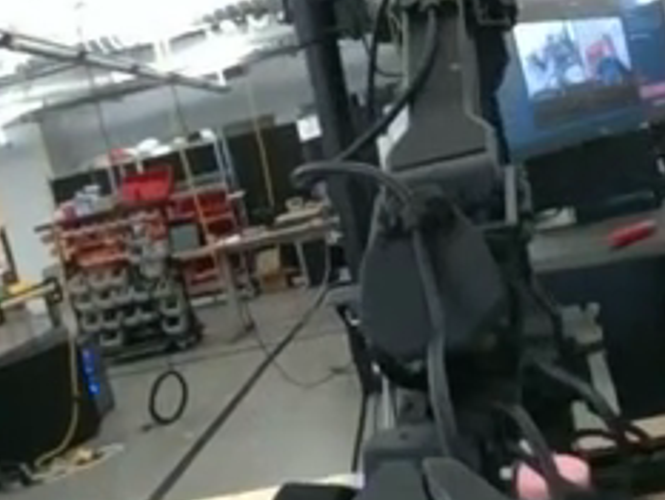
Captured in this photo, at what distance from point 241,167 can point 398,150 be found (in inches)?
195.11

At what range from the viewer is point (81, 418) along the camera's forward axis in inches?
175.99

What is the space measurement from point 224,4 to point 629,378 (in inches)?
177.71

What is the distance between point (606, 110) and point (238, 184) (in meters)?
4.222

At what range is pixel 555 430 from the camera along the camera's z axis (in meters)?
0.725

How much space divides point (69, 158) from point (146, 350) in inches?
46.97

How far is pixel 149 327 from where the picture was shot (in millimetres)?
5433

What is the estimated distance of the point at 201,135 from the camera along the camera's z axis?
536.7cm

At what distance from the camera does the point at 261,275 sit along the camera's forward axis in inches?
221.26

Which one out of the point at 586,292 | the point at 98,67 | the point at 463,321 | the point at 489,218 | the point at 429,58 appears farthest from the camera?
the point at 98,67

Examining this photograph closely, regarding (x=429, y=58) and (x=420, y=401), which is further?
(x=429, y=58)

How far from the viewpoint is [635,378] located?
3.374ft

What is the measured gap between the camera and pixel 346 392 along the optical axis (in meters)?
4.159

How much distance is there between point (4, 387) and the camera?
4172 millimetres

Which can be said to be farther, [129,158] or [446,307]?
[129,158]

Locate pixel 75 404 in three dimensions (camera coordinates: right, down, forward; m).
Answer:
(-1.244, 0.748, 4.428)

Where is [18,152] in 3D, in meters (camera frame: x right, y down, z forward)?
(-1.804, -0.549, 5.381)

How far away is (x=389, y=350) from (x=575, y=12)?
1.012 m

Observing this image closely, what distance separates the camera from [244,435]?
12.781ft

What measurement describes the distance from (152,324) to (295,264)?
0.924 meters

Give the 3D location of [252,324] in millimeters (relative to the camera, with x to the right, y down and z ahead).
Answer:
(-491, 462, 5672)

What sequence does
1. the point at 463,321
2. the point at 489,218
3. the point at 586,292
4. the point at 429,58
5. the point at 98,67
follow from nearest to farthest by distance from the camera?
the point at 463,321, the point at 489,218, the point at 429,58, the point at 586,292, the point at 98,67

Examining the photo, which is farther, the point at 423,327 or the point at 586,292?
the point at 586,292
